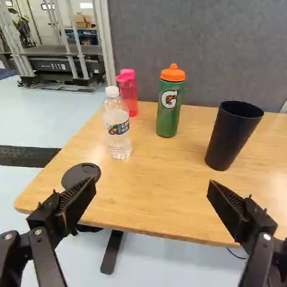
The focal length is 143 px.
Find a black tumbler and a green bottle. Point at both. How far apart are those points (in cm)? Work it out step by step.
Black tumbler: at (230, 137), depth ≈ 31.2 cm
Green bottle: at (168, 111), depth ≈ 42.9 cm
Gap across the image ≈ 14.9 cm
Depth gap = 42.9 - 31.2 = 11.7 cm
Distance = √(gap across the image² + depth gap²) = √(14.9² + 11.7²) = 18.9 cm
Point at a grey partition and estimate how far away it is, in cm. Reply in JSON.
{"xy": [194, 54], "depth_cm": 59.4}
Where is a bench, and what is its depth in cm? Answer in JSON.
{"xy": [152, 200], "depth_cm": 31.8}
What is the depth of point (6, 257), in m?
0.084
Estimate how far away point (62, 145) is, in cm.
151.5
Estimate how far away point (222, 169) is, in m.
0.383
